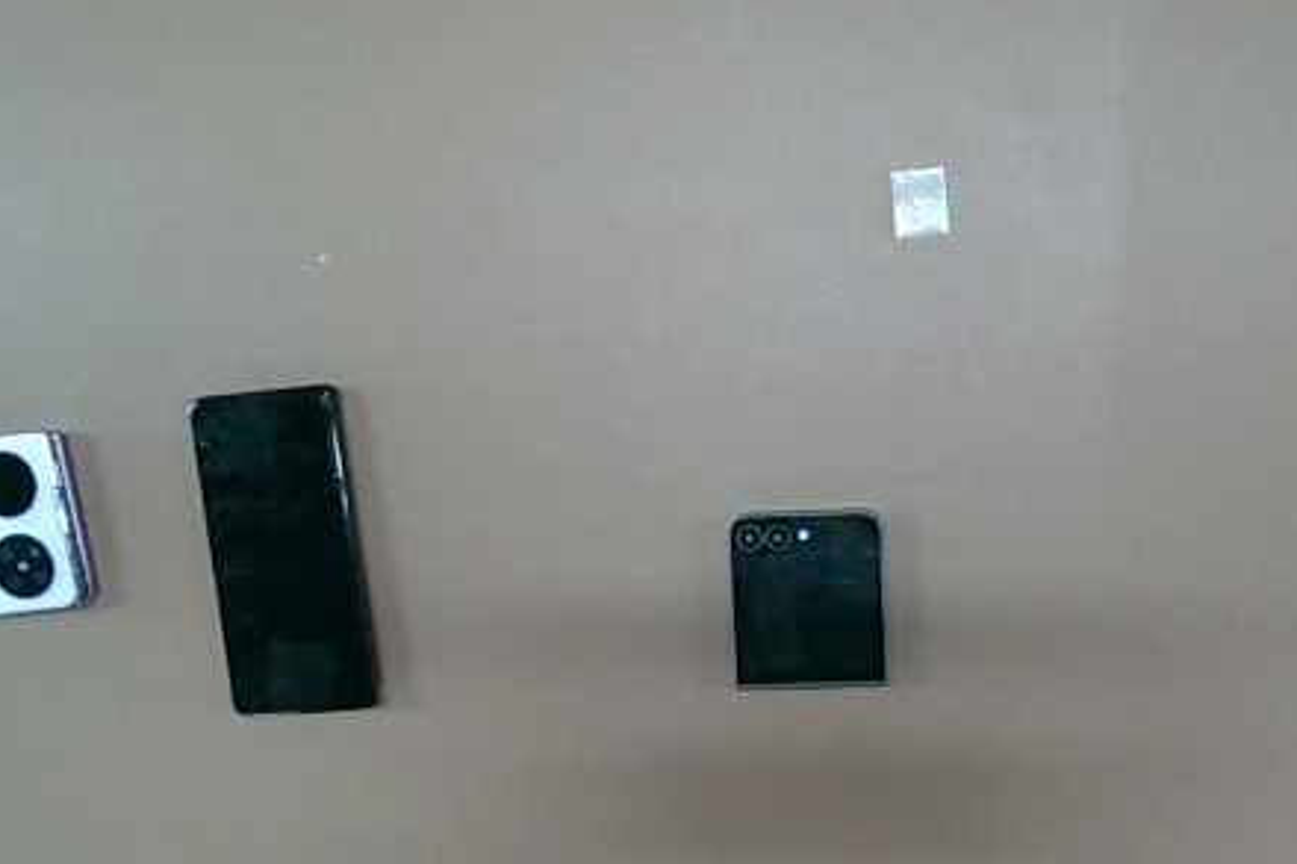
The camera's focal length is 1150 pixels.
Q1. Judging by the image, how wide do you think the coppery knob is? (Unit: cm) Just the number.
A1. No coppery knob visible

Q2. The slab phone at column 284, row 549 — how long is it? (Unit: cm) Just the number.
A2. 15.6

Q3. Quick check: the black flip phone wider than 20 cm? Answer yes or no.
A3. No

